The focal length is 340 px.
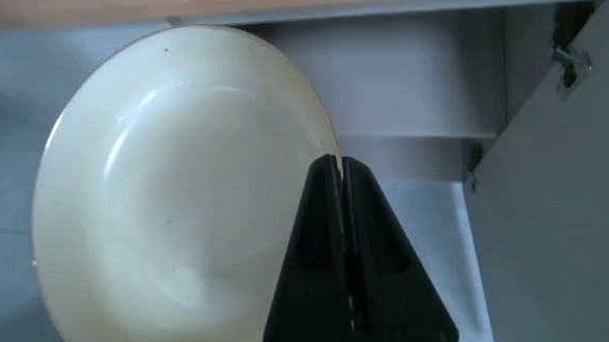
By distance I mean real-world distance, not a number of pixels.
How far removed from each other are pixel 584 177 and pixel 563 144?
0.147 ft

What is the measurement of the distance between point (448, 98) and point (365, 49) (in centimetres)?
15.3

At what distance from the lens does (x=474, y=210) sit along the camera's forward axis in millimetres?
664

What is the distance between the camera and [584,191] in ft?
0.989

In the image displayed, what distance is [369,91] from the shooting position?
55.8 centimetres

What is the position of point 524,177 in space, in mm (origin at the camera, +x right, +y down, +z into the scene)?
(280, 9, 427)

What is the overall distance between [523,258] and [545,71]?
0.245 meters

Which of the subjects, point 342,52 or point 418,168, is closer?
point 342,52

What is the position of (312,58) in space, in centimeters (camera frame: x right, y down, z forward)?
(1.4, -19.0, 58.2)

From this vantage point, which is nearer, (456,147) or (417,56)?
(417,56)

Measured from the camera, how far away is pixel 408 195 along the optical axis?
2.897 ft

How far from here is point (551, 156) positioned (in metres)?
0.355

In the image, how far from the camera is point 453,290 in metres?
0.795

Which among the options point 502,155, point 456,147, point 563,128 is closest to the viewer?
point 563,128

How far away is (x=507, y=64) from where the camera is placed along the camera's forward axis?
47.7 centimetres

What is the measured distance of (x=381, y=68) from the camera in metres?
0.552

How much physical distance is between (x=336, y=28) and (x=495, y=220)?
1.350 ft

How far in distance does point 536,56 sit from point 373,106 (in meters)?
0.233

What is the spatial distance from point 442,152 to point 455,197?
0.137 metres

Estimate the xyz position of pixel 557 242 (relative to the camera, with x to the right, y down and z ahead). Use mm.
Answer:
(272, 77, 358)

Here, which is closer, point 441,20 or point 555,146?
point 555,146

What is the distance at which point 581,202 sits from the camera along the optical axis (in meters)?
0.308

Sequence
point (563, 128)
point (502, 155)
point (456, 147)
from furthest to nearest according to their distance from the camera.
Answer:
point (456, 147), point (502, 155), point (563, 128)
